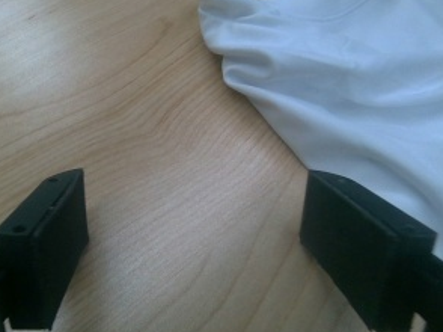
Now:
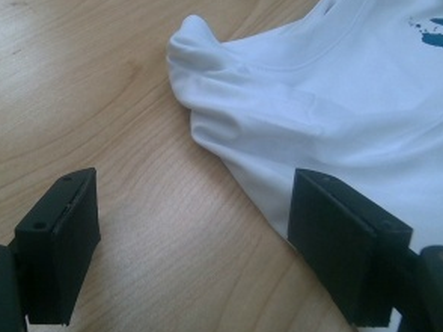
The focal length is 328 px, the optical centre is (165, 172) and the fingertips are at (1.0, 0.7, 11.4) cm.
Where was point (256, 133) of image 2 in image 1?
[289, 69]
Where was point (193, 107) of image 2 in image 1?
[225, 52]
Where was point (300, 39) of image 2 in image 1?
out of view
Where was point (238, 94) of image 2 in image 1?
[272, 35]
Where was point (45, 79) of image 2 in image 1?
[80, 34]
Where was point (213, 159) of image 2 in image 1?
[245, 103]
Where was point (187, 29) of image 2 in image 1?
out of view
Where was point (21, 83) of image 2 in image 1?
[58, 38]
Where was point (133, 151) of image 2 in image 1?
[166, 96]
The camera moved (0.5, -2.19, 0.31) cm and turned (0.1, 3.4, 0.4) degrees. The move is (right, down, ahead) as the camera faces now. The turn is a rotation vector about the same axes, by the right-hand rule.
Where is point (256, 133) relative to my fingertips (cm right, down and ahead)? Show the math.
In image 1: (289, 69)
Lens distortion: small
Without the rotation = (289, 69) rotated by (-0.1, -3.4, -0.4) degrees = (266, 71)
Shift in y = 71 - 133 = -62 px
Pixels from centre = 71 - 172 = -101 px
Depth = (focal length × move down - pixels from centre × move ahead) / shift = (328 × (-2.19) - (-101) × 0.31) / (-62) = (-718.32 - (-31.31)) / (-62) = -687.01 / (-62) = 11.1 cm
Right of the camera = (x - centre x) × depth / focal length = (256 - 165) × 11.1 / 328 = 3.1 cm
Down from the camera = (y - centre y) × depth / focal length = (133 - 172) × 11.1 / 328 = -1.3 cm
From the fingertips = (right, down, depth) - fingertips = (3.1, -1.3, 11.1) - (1.0, 0.7, 11.4) = (2.1, -2.0, -0.3) cm
Between the fingers? no
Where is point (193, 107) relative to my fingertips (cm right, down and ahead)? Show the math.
In image 1: (225, 52)
Lens distortion: small
Without the rotation = (225, 52) rotated by (-0.1, -3.4, -0.4) degrees = (204, 53)
Shift in y = 53 - 107 = -54 px
Pixels from centre = 53 - 172 = -119 px
Depth = (focal length × move down - pixels from centre × move ahead) / shift = (328 × (-2.19) - (-119) × 0.31) / (-54) = (-718.32 - (-36.89)) / (-54) = -681.43 / (-54) = 12.6 cm
Right of the camera = (x - centre x) × depth / focal length = (193 - 165) × 12.6 / 328 = 1.1 cm
Down from the camera = (y - centre y) × depth / focal length = (107 - 172) × 12.6 / 328 = -2.5 cm
From the fingertips = (right, down, depth) - fingertips = (1.1, -2.5, 12.6) - (1.0, 0.7, 11.4) = (0.1, -3.2, 1.2) cm
Between the fingers? no
